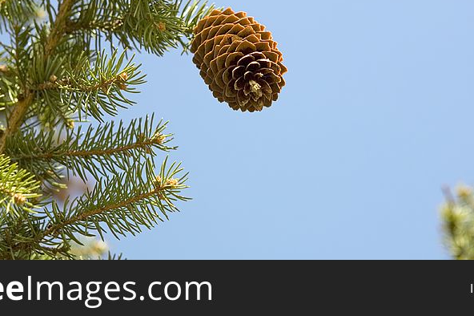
### Which is at less depth: the spot at (19, 54) or the spot at (1, 187)?
[1] the spot at (19, 54)
[2] the spot at (1, 187)
[2] the spot at (1, 187)

### What distance is the small brown pine cone at (238, 60) from the camera at?
[1] 15.1cm
[2] 27.7cm
[3] 8.3cm
[4] 50.8cm
[4] 50.8cm

### Work out how far the spot at (71, 84) is from the camera's viewpoint.
[1] 106.5cm
[2] 52.2cm
[2] 52.2cm

### depth of the spot at (105, 151)
[1] 52.8cm
[2] 26.6cm
[1] 52.8cm

### Distance between the small brown pine cone at (238, 60) and the spot at (19, 54) please
[1] 9.7cm
[2] 13.9cm
[3] 20.0cm
[4] 28.8cm
[2] 13.9cm

